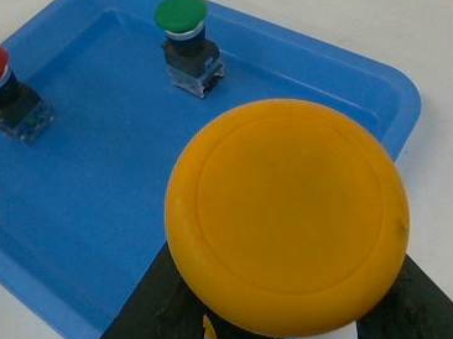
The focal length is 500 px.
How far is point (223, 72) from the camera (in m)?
0.397
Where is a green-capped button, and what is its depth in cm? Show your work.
Pixel: (180, 14)
Endpoints: (154, 20), (205, 5)
Size in pixels = √((205 − 154)² + (20 − 5)²) = 53 px
Real size ≈ 3.6 cm
Distance from the camera = focal length × real size / size in pixels = 500 × 3.6 / 53 = 34.0 cm
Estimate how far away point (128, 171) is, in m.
0.354
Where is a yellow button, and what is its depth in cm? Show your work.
Pixel: (287, 218)
Endpoints: (166, 218), (407, 218)
Size in pixels = 407 − 166 = 241 px
Real size ≈ 3.7 cm
Distance from the camera = focal length × real size / size in pixels = 500 × 3.7 / 241 = 7.7 cm
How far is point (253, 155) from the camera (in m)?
0.076
